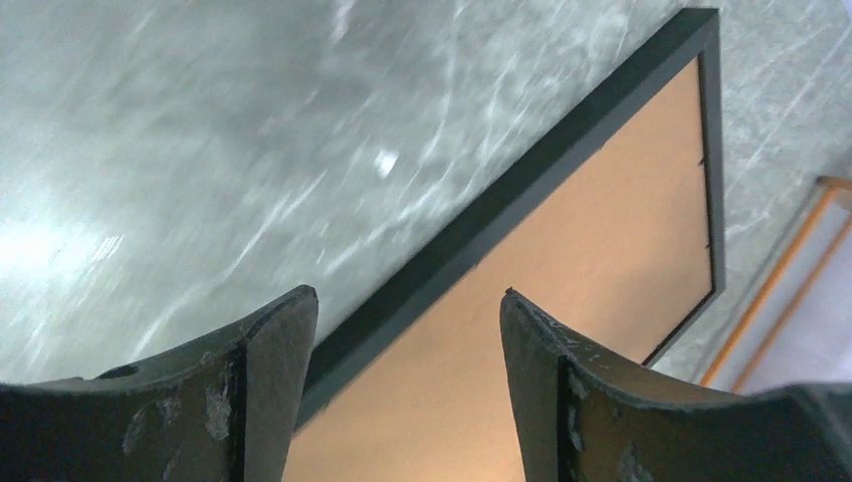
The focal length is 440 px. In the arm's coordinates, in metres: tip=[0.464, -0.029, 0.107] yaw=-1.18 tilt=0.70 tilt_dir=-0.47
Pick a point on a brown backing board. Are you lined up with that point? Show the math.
Brown backing board: pixel (605, 250)
Going straight down, the gripper lands at: (313, 206)
Error right in the picture ≈ 0.227 m
Error up in the picture ≈ -0.076 m
Picture right, in the arm's axes = (cos(yaw), sin(yaw)) = (cos(-1.18), sin(-1.18)) = (0.381, -0.925)
Picture up, in the arm's axes = (-sin(yaw), cos(yaw)) = (0.925, 0.381)
Move = error right × picture right + error up × picture up = 0.227 × (0.381, -0.925) + (-0.076) × (0.925, 0.381) = (0.016, -0.239) m
Target = tip + move = (0.464, -0.029) + (0.016, -0.239) = (0.480, -0.268) m
Length of the move = √(0.016² + (-0.239)²) = 0.240 m
Lined up (within 0.02 m)? 0.240 ≥ 0.02, so no
